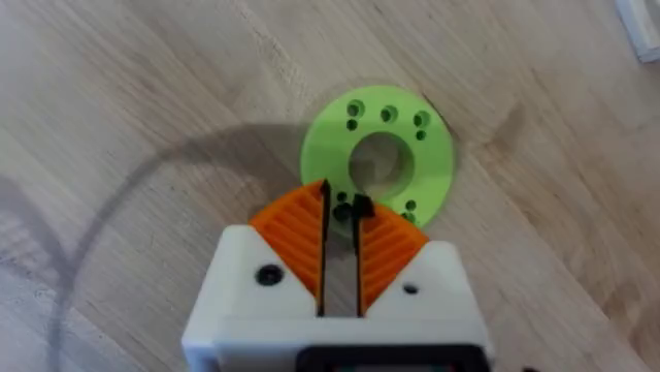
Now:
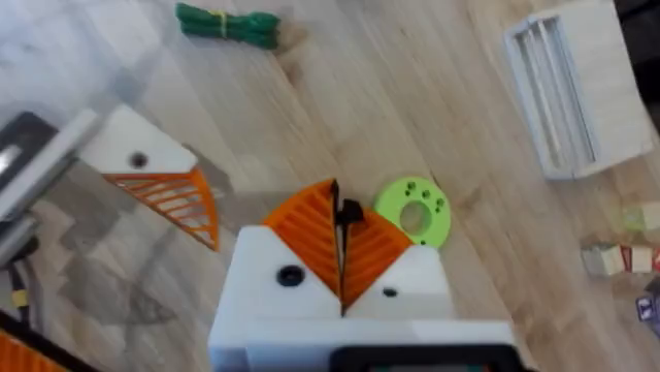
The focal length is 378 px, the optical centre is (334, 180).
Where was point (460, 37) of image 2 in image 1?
out of view
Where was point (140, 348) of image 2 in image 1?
out of view
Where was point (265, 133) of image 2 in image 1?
[74, 85]
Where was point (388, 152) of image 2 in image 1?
[331, 71]
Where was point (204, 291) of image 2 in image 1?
out of view
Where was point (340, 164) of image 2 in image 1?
[239, 113]
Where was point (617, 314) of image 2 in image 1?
out of view
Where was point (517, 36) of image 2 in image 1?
out of view
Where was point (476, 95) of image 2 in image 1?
out of view
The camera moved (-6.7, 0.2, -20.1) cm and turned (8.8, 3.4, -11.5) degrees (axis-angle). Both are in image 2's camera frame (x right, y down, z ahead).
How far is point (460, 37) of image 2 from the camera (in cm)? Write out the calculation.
In image 1: out of view, so can't triangulate
Depth by eye ≈ 44.9 cm
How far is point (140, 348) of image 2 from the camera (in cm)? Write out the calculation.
In image 1: out of view, so can't triangulate
Depth by eye ≈ 36.9 cm
